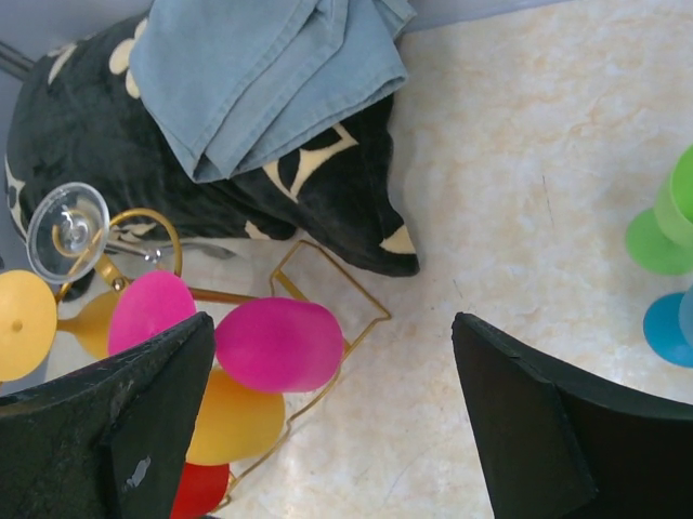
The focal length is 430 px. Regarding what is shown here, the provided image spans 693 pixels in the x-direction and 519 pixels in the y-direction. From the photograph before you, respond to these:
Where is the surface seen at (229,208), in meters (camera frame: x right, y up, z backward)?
(-0.152, 0.071, -0.549)

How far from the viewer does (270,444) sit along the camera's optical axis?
37.2cm

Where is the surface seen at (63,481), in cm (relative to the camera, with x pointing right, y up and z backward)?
(-4.5, -3.5, -6.7)

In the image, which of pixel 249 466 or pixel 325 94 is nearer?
pixel 325 94

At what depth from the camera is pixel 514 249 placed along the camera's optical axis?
0.499 meters

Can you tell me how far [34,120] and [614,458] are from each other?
2.416 feet

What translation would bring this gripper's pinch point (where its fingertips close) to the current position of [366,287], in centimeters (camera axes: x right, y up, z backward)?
(3.0, -1.2, -41.2)

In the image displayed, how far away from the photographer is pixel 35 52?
2.456 feet

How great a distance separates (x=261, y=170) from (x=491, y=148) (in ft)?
0.937

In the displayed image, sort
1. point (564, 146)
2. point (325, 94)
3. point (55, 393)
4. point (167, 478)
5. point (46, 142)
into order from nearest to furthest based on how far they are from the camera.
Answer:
point (55, 393), point (167, 478), point (325, 94), point (564, 146), point (46, 142)

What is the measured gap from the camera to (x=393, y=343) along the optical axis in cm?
53.4

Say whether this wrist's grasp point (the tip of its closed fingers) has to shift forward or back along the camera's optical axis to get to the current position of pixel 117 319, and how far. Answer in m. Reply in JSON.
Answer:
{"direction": "forward", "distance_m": 0.113}

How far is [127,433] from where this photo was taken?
0.087 meters

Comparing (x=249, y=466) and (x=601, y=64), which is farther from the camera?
(x=249, y=466)

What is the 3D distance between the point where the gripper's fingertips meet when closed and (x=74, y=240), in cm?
23.1

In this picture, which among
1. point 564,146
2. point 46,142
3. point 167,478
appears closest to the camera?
point 167,478

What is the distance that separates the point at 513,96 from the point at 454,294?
0.263 m

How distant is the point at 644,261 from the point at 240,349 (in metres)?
0.422

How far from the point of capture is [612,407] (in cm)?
6.8

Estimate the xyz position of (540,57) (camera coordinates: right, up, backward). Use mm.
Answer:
(245, 259, -529)

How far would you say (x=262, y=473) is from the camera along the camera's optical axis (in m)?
0.569

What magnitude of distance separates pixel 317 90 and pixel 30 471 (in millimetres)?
417

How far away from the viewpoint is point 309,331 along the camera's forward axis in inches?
13.19

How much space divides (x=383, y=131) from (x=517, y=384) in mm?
446

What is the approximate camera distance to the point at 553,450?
81mm

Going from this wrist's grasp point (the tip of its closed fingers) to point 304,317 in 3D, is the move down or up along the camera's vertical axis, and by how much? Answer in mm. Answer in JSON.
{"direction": "down", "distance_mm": 23}
